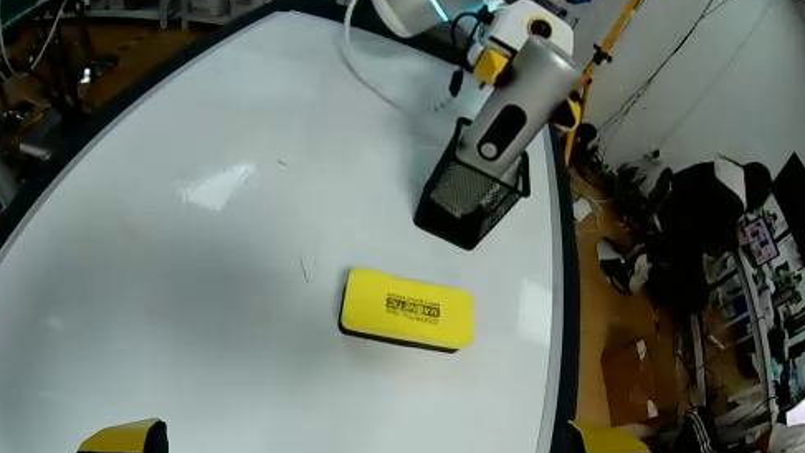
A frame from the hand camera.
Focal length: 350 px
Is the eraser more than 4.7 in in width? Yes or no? No
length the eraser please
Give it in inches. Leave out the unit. 4.3
